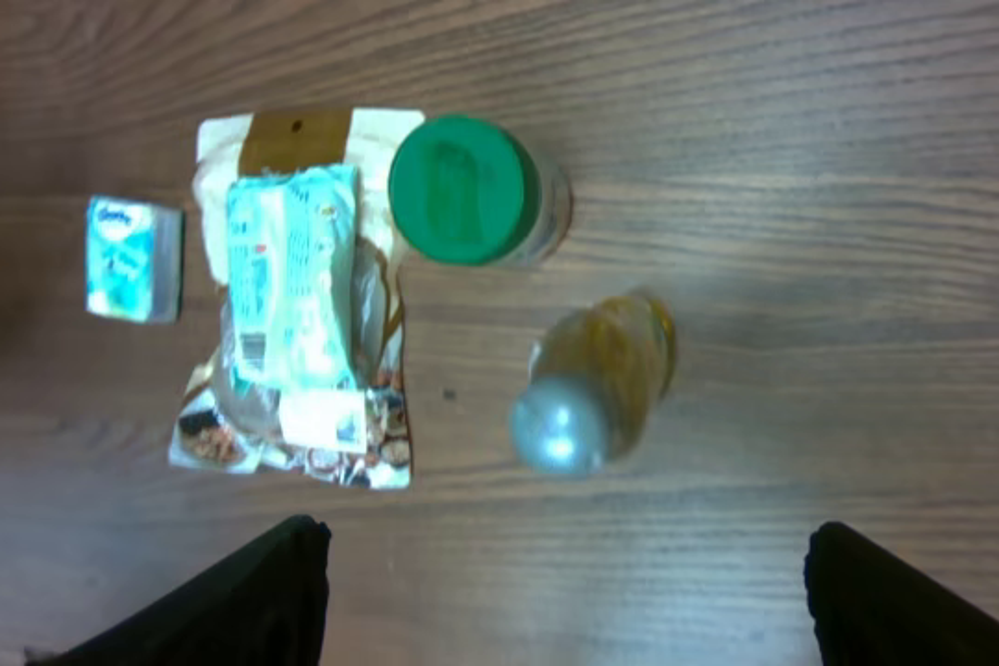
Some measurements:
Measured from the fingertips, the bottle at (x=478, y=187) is 20 cm away.
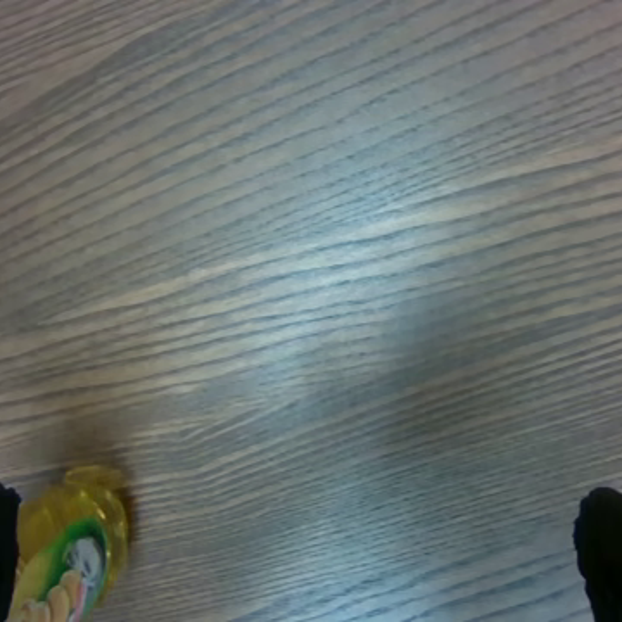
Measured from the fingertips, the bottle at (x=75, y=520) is 19 cm away.
